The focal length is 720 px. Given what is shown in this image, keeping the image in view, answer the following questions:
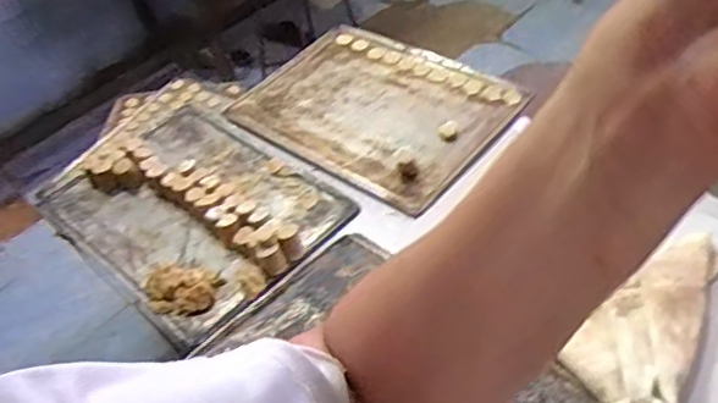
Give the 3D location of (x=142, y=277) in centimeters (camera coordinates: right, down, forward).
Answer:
(-31.0, 10.9, 102.5)

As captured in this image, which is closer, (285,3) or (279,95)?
(279,95)

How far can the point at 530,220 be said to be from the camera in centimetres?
25.0

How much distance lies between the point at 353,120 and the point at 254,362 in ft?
3.071

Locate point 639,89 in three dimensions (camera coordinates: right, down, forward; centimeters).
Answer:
(8.0, -3.2, 20.5)

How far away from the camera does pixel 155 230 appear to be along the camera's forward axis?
3.643 ft

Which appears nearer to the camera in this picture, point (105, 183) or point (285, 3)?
point (105, 183)

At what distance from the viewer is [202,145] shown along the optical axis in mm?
1243

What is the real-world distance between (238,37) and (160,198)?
5.519 feet

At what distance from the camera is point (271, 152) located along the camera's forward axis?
1.189m

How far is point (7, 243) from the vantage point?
2.202 m

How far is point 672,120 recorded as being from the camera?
201mm

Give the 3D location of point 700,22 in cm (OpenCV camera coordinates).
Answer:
(9.1, -4.8, 19.2)

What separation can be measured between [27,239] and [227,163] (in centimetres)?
128.6

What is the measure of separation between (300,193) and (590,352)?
0.510m

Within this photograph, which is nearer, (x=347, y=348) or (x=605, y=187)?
(x=605, y=187)

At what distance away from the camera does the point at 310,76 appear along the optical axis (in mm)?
1321

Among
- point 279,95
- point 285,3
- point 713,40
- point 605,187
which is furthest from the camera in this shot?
point 285,3

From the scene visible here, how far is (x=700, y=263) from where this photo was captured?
91.0 cm

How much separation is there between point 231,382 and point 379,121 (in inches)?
37.69

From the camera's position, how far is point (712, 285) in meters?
0.891

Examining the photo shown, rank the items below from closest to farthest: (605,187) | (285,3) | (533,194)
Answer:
(605,187) < (533,194) < (285,3)

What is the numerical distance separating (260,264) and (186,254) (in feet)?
0.389
